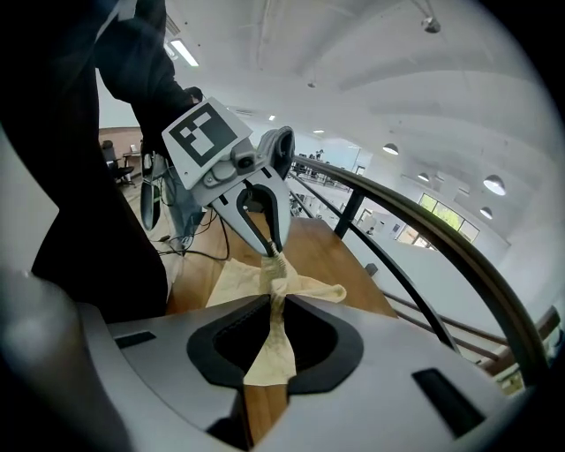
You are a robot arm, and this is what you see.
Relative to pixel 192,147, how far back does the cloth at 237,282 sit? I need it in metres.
The cloth at 237,282 is farther from the camera than pixel 192,147 by 0.188 m.
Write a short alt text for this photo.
Two grippers handle a piece of fabric above a wooden surface in a large indoor space.
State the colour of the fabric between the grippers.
Pale yellow
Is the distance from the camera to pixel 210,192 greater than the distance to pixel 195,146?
yes
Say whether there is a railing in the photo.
Yes, there is.
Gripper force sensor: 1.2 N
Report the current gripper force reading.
1.2 N
